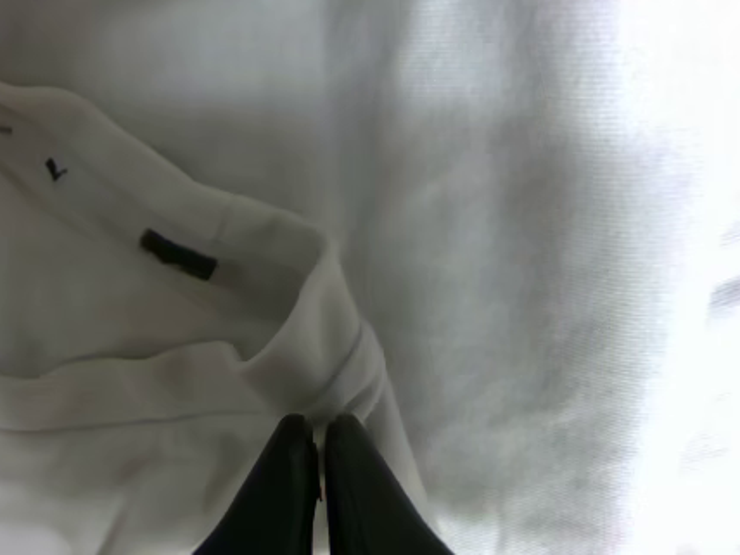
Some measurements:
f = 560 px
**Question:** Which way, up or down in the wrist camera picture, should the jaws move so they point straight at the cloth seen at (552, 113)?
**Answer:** up

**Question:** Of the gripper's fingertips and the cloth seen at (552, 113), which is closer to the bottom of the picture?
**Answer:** The gripper's fingertips.

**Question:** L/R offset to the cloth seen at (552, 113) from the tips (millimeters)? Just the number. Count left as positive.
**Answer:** -39

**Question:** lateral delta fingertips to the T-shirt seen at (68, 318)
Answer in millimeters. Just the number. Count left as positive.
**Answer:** +50

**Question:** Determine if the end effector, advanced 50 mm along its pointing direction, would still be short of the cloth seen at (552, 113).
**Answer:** No.

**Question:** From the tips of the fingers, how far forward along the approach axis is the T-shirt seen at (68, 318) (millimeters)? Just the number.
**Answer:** 23

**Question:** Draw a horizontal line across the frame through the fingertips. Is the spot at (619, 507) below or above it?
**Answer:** Below.

